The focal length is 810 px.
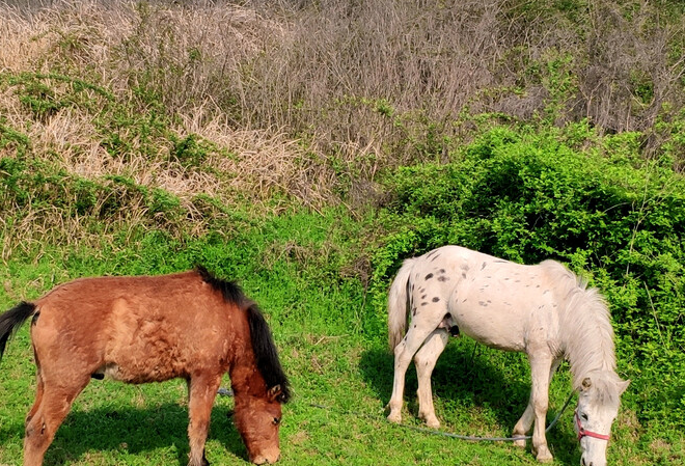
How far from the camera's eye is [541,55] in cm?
1202

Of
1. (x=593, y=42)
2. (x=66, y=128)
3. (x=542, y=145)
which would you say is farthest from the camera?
(x=593, y=42)

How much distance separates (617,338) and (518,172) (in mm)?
1815

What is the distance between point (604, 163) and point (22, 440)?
18.5 feet

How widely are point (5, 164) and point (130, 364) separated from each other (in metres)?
5.38

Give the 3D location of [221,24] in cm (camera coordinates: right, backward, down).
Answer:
(-195, -1312, -337)

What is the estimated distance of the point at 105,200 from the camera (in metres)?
9.67

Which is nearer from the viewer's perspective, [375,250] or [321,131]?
[375,250]

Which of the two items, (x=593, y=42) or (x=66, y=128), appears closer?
(x=66, y=128)

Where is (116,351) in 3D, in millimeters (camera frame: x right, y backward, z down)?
(-1396, -5088, 732)

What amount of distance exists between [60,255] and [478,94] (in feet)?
18.9

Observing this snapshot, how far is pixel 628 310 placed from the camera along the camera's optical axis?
23.2 feet

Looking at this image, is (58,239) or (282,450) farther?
(58,239)

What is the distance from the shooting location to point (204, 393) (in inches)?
215

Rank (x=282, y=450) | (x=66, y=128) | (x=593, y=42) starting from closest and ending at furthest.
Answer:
1. (x=282, y=450)
2. (x=66, y=128)
3. (x=593, y=42)

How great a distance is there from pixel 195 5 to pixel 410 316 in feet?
29.6

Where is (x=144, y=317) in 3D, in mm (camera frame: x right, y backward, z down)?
(-1251, -5196, 532)

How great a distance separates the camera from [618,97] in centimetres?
1156

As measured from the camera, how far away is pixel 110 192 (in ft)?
31.8

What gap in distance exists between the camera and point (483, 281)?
6.39m

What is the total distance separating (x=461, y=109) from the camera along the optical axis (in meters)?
11.2

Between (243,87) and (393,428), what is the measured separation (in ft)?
21.6

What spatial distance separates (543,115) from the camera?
10.9 metres
